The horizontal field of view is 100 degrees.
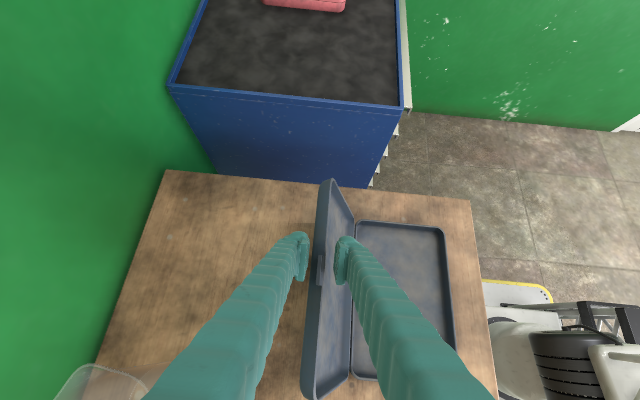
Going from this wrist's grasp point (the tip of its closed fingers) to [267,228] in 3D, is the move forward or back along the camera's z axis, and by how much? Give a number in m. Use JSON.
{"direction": "forward", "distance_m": 0.207}

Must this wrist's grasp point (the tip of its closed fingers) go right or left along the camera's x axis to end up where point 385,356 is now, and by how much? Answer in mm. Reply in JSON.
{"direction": "right", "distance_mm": 26}

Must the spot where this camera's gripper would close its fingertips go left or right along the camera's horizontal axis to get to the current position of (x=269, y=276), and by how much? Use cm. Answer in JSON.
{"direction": "left", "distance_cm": 3.2}

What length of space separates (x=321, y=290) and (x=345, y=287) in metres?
0.161

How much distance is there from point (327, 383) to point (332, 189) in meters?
0.243

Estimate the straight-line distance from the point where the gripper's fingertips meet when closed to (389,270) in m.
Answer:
0.228

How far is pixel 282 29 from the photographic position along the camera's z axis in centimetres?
60.7

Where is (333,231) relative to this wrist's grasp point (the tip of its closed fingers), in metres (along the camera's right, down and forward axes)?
(0.019, -0.014, 0.111)

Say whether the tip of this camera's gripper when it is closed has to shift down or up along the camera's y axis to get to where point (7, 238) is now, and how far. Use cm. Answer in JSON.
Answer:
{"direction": "up", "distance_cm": 2.2}

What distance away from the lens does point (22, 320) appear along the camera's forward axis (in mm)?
303

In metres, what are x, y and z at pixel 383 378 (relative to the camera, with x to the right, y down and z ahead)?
(0.027, 0.076, 0.114)

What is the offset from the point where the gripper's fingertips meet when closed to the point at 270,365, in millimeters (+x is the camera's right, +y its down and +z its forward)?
(-78, 193, 120)

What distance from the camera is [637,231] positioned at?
150.9cm

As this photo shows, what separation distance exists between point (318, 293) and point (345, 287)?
0.526ft

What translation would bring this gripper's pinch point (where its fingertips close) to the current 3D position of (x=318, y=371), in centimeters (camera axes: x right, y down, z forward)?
(-0.3, 13.9, 2.0)

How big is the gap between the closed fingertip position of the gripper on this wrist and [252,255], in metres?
0.225

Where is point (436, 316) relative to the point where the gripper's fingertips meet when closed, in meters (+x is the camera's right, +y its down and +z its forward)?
(0.193, 0.133, 0.156)

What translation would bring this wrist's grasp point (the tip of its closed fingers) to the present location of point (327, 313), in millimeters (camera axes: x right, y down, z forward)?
(8, 89, 64)

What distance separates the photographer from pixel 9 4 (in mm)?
262

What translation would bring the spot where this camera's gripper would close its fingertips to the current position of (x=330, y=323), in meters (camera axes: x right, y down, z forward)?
(0.013, 0.108, 0.075)
